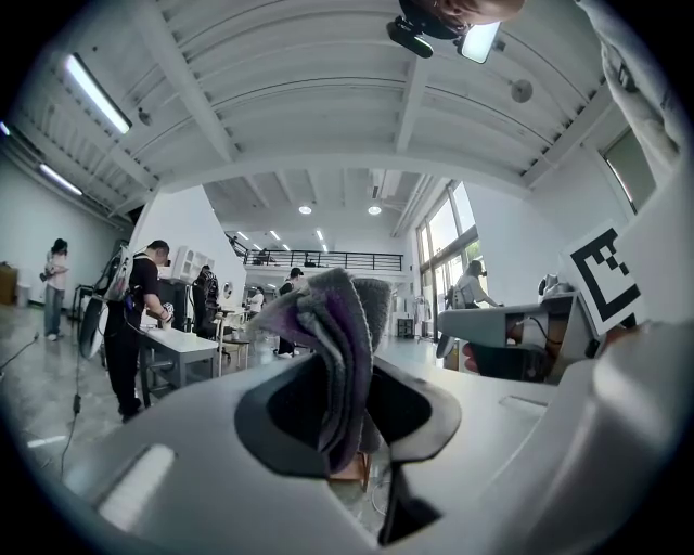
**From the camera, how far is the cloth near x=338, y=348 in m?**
~0.08 m

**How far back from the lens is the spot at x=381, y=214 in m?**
~6.86 m

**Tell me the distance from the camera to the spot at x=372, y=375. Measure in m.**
~0.08 m

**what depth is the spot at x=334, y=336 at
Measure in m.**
~0.08 m

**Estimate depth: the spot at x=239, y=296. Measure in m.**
~4.99 m

